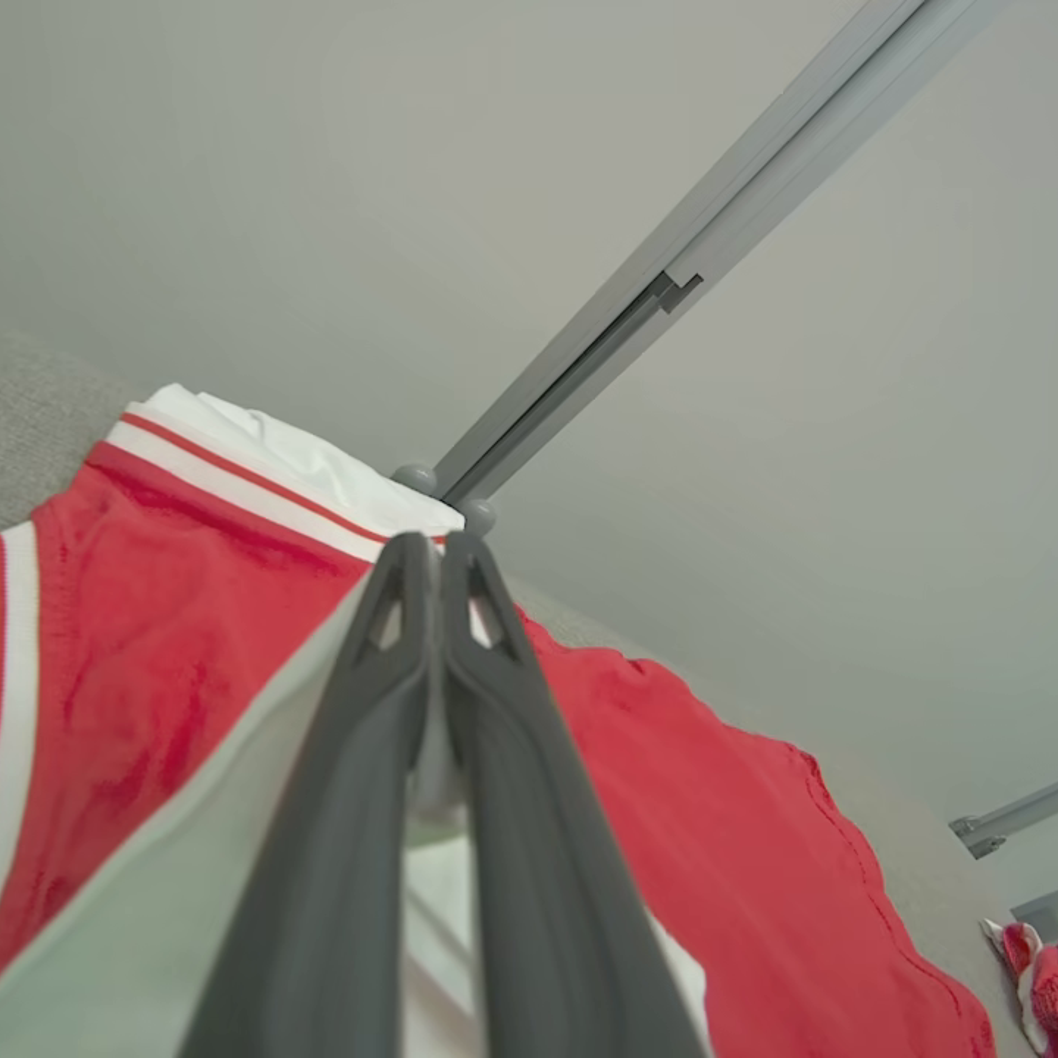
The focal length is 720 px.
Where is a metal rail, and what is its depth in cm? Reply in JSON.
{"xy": [689, 265], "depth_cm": 54.2}
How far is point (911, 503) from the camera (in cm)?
69.4
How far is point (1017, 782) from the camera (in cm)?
104.3
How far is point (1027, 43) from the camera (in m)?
0.45
